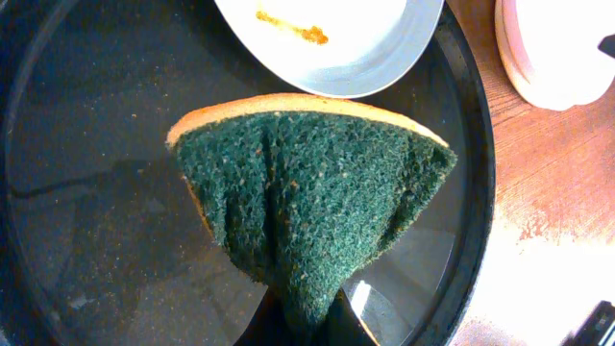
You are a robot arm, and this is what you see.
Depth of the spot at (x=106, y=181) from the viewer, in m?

It's roughly 0.159 metres from the lens.

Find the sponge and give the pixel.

(x=317, y=192)

